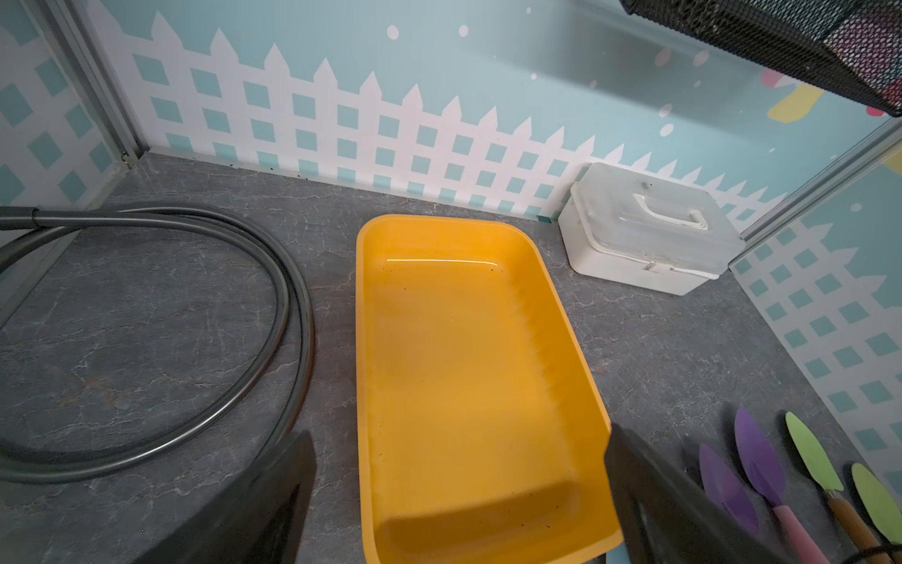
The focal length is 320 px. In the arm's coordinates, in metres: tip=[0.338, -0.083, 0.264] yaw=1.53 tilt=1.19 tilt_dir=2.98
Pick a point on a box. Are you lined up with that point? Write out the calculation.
Box: pixel (463, 365)
Where the gripper would land if it went straight down: (378, 523)
Error right in the image ≈ 0.081 m
Error up in the image ≈ 0.147 m
Image right, in the arm's axes = (cos(yaw), sin(yaw)) = (cos(1.53), sin(1.53)) = (0.041, 0.999)
Image up, in the arm's axes = (-sin(yaw), cos(yaw)) = (-0.999, 0.041)
Move = error right * image right + error up * image up = 0.081 * (0.041, 0.999) + 0.147 * (-0.999, 0.041) = (-0.144, 0.087) m
Goal = tip + move = (0.338, -0.083) + (-0.144, 0.087) = (0.194, 0.004) m
Distance to move = sqrt((-0.144)^2 + 0.087^2) = 0.168 m
Lined up (within 0.02 m)? 0.168 >= 0.02, so no
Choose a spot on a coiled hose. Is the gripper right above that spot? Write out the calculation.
Coiled hose: pixel (196, 341)
Where the gripper would land if it went straight down: (378, 523)
Error right in the image ≈ -0.204 m
Error up in the image ≈ 0.137 m
Image right, in the arm's axes = (cos(yaw), sin(yaw)) = (cos(1.53), sin(1.53)) = (0.041, 0.999)
Image up, in the arm's axes = (-sin(yaw), cos(yaw)) = (-0.999, 0.041)
Move = error right * image right + error up * image up = -0.204 * (0.041, 0.999) + 0.137 * (-0.999, 0.041) = (-0.145, -0.198) m
Goal = tip + move = (0.338, -0.083) + (-0.145, -0.198) = (0.193, -0.281) m
Distance to move = sqrt((-0.145)^2 + (-0.198)^2) = 0.245 m
Lined up (within 0.02 m)? 0.245 >= 0.02, so no
